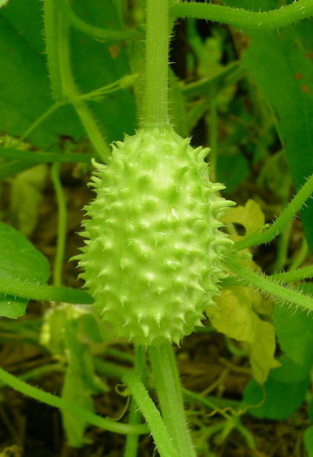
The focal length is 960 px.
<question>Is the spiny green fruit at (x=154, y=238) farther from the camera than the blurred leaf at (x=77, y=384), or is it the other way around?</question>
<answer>The blurred leaf, I'd say.</answer>
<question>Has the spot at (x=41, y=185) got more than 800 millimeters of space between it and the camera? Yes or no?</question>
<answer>No.</answer>
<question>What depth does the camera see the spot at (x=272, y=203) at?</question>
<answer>It's 40.5 centimeters away.</answer>
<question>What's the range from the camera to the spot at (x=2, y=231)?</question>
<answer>26.3 centimeters, roughly.</answer>
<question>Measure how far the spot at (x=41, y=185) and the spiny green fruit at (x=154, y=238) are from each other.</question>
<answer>Around 18.4 centimeters, point to point.</answer>
